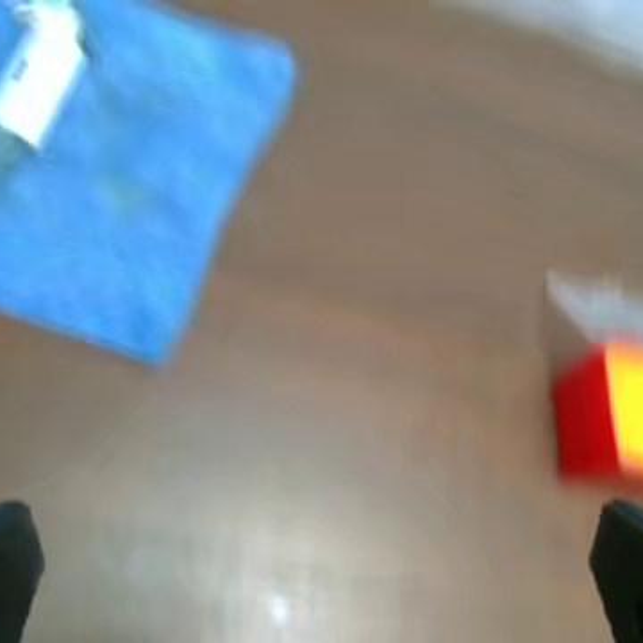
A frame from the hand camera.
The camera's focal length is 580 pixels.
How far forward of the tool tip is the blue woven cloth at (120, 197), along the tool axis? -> 32.6 cm
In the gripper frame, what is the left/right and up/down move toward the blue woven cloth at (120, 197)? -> Left by 15.0 cm and down by 2.9 cm
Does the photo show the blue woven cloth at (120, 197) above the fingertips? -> Yes
